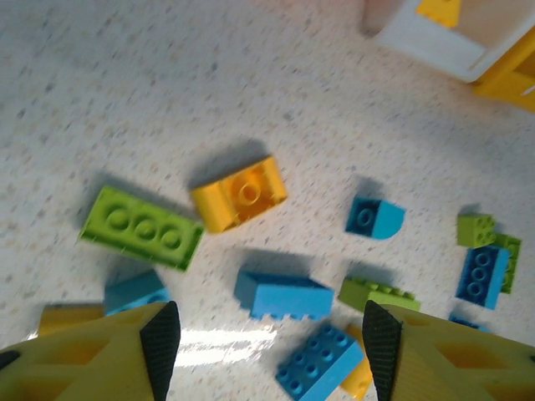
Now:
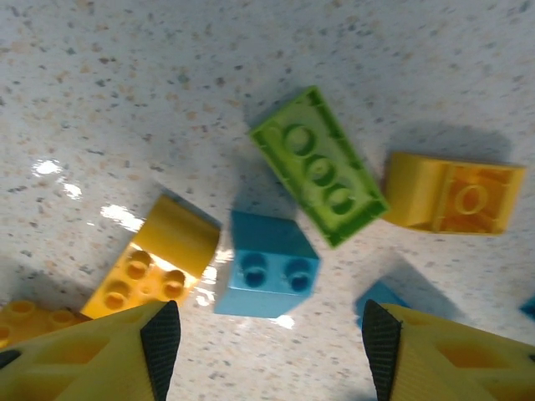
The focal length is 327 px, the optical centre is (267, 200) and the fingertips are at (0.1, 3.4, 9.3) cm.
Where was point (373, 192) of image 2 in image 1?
[190, 222]
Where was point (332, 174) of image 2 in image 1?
[155, 226]
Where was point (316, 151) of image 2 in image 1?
[135, 219]
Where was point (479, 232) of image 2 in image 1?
[268, 208]
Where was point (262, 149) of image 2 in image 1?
[95, 240]
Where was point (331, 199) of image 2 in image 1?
[165, 242]
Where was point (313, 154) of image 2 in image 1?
[134, 222]
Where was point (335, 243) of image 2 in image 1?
[185, 267]
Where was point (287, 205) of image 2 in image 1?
[143, 261]
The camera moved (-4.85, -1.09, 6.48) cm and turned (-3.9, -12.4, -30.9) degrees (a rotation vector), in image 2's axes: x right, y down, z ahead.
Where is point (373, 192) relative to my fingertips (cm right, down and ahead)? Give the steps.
In image 1: (190, 222)
Lens distortion: small
Corrected for the turn = (190, 222) rotated by (3.9, 12.4, 30.9) degrees = (264, 177)
Parallax in x = 264 - 373 = -109 px
Pixels from centre = 264 - 267 = -3 px
Depth = (focal length * move right - pixels from centre * move ahead) / parallax = (327 * (-4.85) - (-3) * 6.48) / (-109) = (-1585.95 - (-19.44)) / (-109) = -1566.51 / (-109) = 14.4 cm
Right of the camera = (x - centre x) * depth / focal length = (373 - 267) * 14.4 / 327 = 4.7 cm
Down from the camera = (y - centre y) * depth / focal length = (192 - 200) * 14.4 / 327 = -0.4 cm
From the fingertips = (right, down, depth) - fingertips = (4.7, -0.4, 14.4) - (0.1, 3.4, 9.3) = (4.6, -3.8, 5.1) cm
Would the fingertips close on that exact spot? no
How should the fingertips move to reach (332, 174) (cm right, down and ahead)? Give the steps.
In image 1: (155, 226)
Lens distortion: small
Corrected for the turn = (155, 226) rotated by (3.9, 12.4, 30.9) degrees = (235, 164)
Parallax in x = 235 - 332 = -97 px
Pixels from centre = 235 - 267 = -32 px
Depth = (focal length * move right - pixels from centre * move ahead) / parallax = (327 * (-4.85) - (-32) * 6.48) / (-97) = (-1585.95 - (-207.36)) / (-97) = -1378.59 / (-97) = 14.2 cm
Right of the camera = (x - centre x) * depth / focal length = (332 - 267) * 14.2 / 327 = 2.8 cm
Down from the camera = (y - centre y) * depth / focal length = (174 - 200) * 14.2 / 327 = -1.1 cm
From the fingertips = (right, down, depth) - fingertips = (2.8, -1.1, 14.2) - (0.1, 3.4, 9.3) = (2.7, -4.5, 4.9) cm
Would the fingertips close on that exact spot? no
